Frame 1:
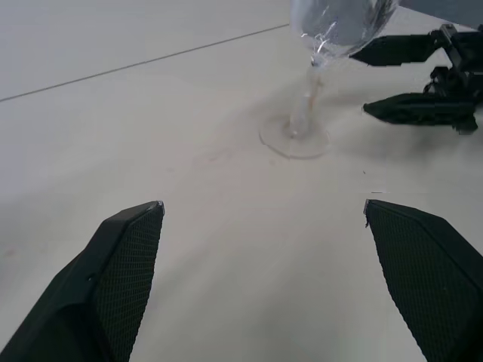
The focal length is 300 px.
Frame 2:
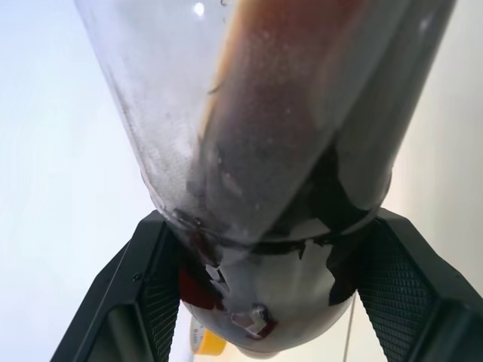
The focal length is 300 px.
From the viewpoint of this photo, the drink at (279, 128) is 6.3 centimeters away.
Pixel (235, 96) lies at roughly 6.1 centimeters from the camera.
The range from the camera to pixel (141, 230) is 7.4 centimeters.
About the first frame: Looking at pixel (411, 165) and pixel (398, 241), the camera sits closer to pixel (398, 241).
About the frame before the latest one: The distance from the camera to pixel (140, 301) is 7.9 centimeters.
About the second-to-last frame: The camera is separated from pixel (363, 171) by 24.9 centimeters.
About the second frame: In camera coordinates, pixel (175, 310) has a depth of 7.8 centimeters.
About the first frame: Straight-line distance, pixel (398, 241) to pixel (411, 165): 21.1 centimeters.
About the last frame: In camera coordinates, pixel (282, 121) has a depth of 6.2 centimeters.
